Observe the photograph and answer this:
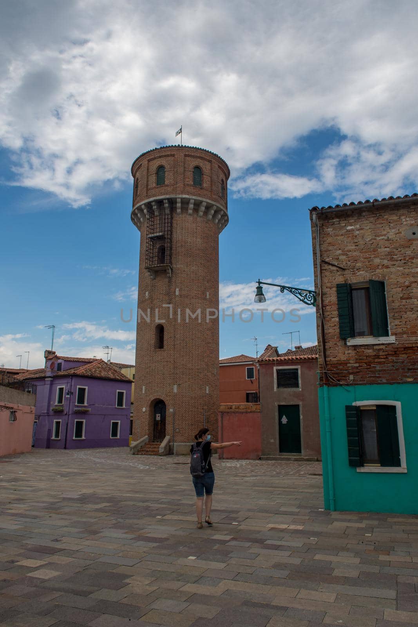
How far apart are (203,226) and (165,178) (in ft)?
13.6

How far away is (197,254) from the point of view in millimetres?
29859

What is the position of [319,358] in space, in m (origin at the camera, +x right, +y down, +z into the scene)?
(2.62, 1.07, 10.74)

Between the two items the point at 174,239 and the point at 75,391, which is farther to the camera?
the point at 75,391

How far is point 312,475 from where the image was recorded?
15.8 metres

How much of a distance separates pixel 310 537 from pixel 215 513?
8.19 ft

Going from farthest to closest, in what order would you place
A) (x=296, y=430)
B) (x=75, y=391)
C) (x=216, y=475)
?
(x=75, y=391) > (x=296, y=430) > (x=216, y=475)

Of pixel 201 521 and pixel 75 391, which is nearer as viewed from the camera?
pixel 201 521

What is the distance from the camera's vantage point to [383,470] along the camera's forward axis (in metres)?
9.52

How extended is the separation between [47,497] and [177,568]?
22.4 feet

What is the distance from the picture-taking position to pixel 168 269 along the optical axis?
2908 cm

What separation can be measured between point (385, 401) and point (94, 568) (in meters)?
6.75

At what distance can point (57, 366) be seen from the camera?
38.1m

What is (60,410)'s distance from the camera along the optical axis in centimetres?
3481

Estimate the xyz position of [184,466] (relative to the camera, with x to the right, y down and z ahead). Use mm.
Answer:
(-1108, 6869, 20312)

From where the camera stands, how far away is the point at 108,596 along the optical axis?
16.3 feet

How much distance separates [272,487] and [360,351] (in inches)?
205

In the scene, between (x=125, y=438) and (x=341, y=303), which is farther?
(x=125, y=438)

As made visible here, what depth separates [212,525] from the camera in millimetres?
8227

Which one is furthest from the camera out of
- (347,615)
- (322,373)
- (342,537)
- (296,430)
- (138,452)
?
(138,452)

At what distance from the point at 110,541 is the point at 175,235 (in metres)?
24.4

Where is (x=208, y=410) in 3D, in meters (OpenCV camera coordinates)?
(-0.05, 6.00, 28.12)

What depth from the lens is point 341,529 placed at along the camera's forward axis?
26.2 ft
